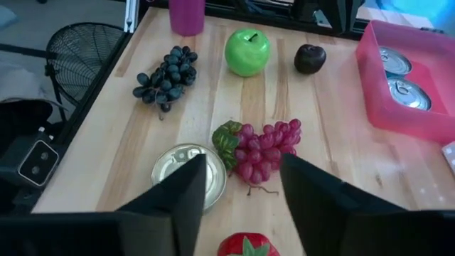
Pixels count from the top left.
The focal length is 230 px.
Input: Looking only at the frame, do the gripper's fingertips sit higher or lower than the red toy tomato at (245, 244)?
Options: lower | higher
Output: higher
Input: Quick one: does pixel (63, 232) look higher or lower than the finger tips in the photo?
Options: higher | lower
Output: lower
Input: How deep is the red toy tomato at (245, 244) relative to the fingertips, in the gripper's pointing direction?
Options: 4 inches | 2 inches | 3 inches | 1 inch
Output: 3 inches
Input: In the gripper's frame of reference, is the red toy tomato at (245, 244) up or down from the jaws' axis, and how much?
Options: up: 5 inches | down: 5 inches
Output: down: 5 inches
